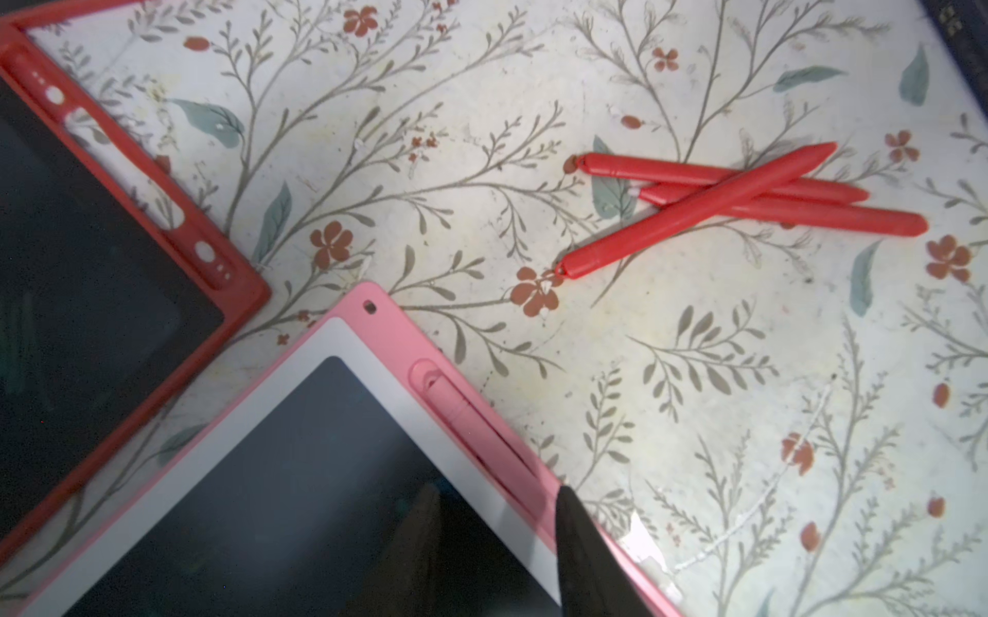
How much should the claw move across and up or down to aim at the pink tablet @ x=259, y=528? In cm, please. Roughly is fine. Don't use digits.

left: seven centimetres, then down: one centimetre

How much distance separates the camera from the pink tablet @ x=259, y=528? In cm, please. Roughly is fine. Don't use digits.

ten centimetres

